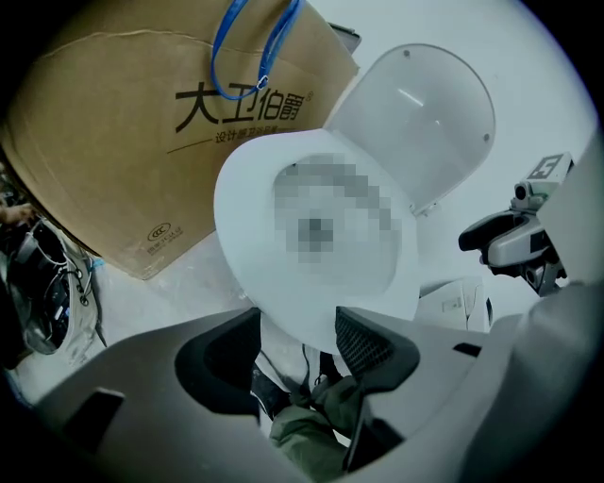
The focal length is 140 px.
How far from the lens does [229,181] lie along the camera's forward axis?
5.04 inches

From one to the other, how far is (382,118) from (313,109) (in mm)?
241

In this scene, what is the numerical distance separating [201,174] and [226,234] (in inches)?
10.17

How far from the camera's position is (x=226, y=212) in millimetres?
115

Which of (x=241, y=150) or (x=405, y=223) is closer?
(x=241, y=150)

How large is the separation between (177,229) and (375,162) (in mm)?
563

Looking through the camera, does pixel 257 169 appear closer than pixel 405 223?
Yes

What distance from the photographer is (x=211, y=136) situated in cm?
20.9

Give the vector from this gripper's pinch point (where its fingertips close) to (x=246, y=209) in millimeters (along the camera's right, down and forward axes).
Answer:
(-60, -81, 16)

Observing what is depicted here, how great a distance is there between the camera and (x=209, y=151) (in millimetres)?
231

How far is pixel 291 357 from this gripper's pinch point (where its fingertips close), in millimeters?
494

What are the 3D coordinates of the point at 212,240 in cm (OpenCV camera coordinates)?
(-31.1, 0.2, 44.6)

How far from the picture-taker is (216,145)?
0.235 m

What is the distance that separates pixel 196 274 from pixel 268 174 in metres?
0.415

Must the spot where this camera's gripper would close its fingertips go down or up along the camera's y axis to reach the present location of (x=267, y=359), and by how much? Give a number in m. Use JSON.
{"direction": "down", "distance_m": 0.363}

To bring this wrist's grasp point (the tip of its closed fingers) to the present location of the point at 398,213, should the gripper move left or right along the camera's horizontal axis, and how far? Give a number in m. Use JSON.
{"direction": "right", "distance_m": 0.226}

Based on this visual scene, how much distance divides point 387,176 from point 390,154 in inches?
2.48

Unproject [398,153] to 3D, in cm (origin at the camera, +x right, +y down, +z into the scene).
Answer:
(25.7, -23.1, 30.4)

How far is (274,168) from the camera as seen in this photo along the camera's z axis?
0.172 meters

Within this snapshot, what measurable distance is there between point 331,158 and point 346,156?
0.053 m

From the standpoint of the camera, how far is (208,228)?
1.375 feet

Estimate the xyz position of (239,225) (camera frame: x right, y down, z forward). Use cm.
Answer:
(-5.5, -1.2, 11.7)

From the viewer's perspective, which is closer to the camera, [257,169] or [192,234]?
[257,169]

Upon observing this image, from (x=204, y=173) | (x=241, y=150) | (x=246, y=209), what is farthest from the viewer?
(x=204, y=173)

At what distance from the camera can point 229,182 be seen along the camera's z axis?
12.8cm

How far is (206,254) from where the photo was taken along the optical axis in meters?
0.419

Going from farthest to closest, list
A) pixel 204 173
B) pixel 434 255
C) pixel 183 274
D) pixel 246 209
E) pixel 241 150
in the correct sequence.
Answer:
pixel 434 255, pixel 183 274, pixel 204 173, pixel 241 150, pixel 246 209
